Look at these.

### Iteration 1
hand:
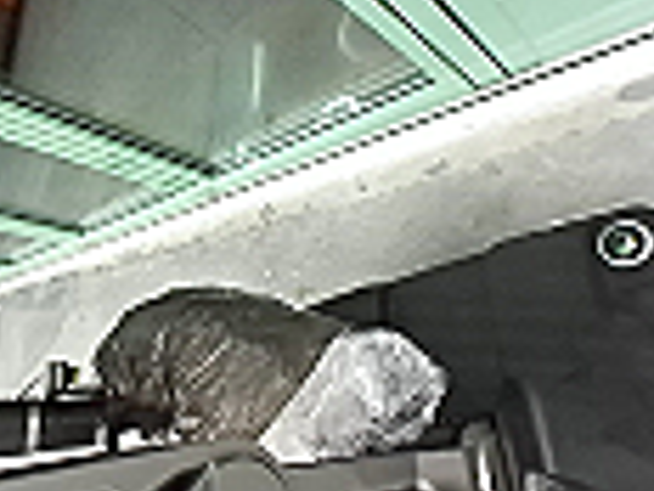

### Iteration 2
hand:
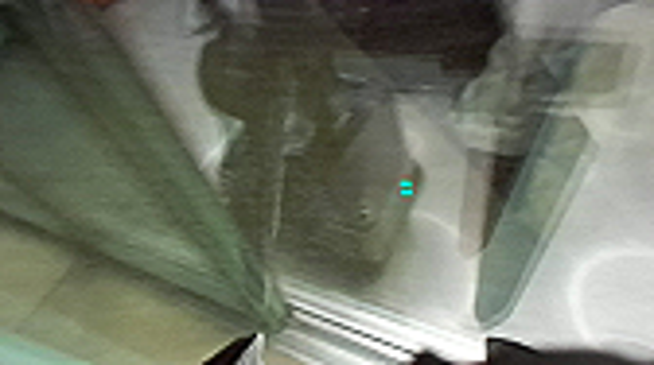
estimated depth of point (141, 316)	117.2 centimeters.
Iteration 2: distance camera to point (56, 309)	121.0 centimeters.
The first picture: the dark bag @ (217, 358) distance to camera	58.0 centimeters.
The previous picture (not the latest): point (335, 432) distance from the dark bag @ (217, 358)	16.6 centimeters.
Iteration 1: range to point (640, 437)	52.2 centimeters.
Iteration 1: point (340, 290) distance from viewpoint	121.0 centimeters.
